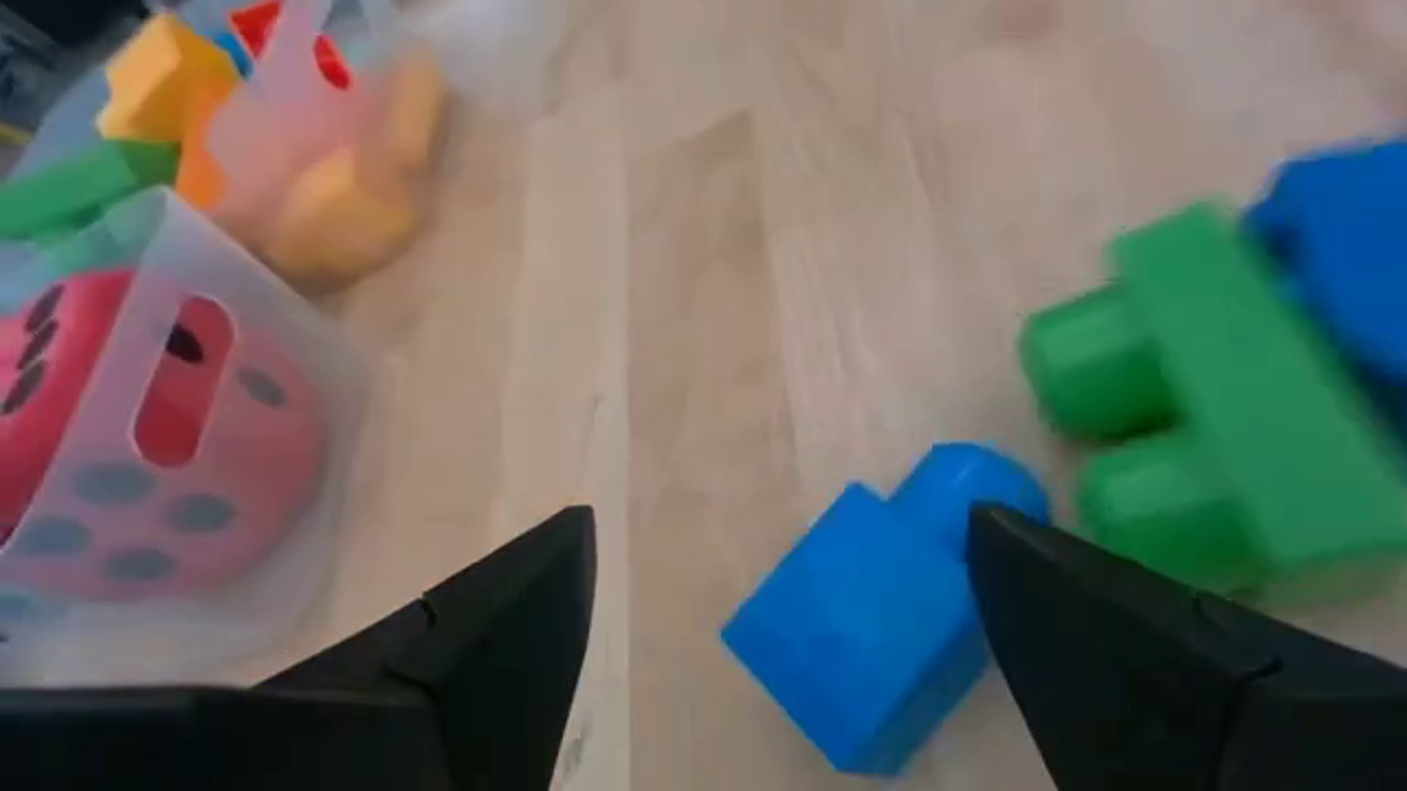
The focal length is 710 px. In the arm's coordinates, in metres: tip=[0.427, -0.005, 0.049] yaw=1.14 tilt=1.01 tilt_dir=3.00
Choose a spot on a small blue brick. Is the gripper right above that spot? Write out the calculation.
Small blue brick: pixel (865, 627)
Going straight down, the gripper lands at: (823, 581)
Gap right in the image ≈ 0.006 m
Gap up in the image ≈ -0.009 m
Image right, in the arm's axes = (cos(yaw), sin(yaw)) = (cos(1.14), sin(1.14)) = (0.418, 0.909)
Image up, in the arm's axes = (-sin(yaw), cos(yaw)) = (-0.909, 0.418)
Move = gap right × image right + gap up × image up = 0.006 × (0.418, 0.909) + (-0.009) × (-0.909, 0.418) = (0.011, 0.002) m
New position = tip + move = (0.427, -0.005) + (0.011, 0.002) = (0.438, -0.003) m
Distance to move = √(0.011² + 0.002²) = 0.011 m
Lined up (within 0.02 m)? 0.011 < 0.02, so yes
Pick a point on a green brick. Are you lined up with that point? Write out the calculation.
Green brick: pixel (1208, 422)
Going straight down, the gripper lands at: (823, 581)
Gap right in the image ≈ 0.066 m
Gap up in the image ≈ 0.015 m
Image right, in the arm's axes = (cos(yaw), sin(yaw)) = (cos(1.14), sin(1.14)) = (0.418, 0.909)
Image up, in the arm's axes = (-sin(yaw), cos(yaw)) = (-0.909, 0.418)
Move = gap right × image right + gap up × image up = 0.066 × (0.418, 0.909) + 0.015 × (-0.909, 0.418) = (0.014, 0.066) m
New position = tip + move = (0.427, -0.005) + (0.014, 0.066) = (0.441, 0.061) m
Distance to move = √(0.014² + 0.066²) = 0.067 m
Lined up (within 0.02 m)? 0.067 ≥ 0.02, so no
